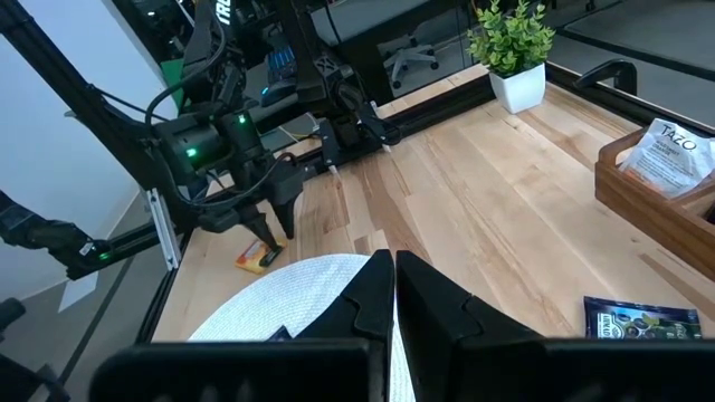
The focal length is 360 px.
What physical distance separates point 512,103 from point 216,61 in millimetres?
444

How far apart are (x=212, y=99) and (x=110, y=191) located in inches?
118.01

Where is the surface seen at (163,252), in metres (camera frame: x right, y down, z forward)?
(-0.374, 0.096, 0.669)

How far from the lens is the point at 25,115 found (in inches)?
92.84

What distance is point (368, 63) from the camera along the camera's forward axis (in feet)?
3.081

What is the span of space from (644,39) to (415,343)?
3114 mm

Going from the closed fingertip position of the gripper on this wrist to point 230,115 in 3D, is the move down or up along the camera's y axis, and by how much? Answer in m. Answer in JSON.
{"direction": "up", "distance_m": 0.123}

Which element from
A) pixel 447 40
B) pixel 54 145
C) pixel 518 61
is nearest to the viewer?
pixel 518 61

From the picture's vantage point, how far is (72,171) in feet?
8.472

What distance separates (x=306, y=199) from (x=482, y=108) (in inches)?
13.89

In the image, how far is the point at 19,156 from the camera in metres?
2.362

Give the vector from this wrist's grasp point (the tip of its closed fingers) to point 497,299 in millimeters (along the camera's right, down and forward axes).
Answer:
(120, 78, 245)

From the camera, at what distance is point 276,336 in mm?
417

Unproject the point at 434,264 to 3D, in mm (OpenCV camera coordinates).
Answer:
(80, 73, 419)

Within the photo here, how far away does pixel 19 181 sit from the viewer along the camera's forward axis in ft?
7.788

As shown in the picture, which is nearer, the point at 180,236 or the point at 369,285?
the point at 369,285

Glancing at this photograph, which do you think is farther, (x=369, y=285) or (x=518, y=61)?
(x=518, y=61)

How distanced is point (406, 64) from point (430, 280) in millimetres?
3715

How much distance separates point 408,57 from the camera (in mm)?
3444

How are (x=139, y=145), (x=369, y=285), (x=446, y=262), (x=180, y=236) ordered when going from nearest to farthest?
(x=369, y=285) < (x=446, y=262) < (x=139, y=145) < (x=180, y=236)

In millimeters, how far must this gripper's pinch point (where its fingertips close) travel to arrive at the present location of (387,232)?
383

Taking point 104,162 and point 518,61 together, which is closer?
point 518,61

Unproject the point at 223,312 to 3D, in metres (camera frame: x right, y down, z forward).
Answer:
(-0.189, 0.149, 0.485)

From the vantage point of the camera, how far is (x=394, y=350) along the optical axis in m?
0.352

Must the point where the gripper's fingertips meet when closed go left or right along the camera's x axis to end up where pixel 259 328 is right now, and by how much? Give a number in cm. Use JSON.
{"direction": "left", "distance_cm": 13.8}

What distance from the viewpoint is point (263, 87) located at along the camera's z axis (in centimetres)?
103.0

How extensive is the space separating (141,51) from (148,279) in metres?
1.932
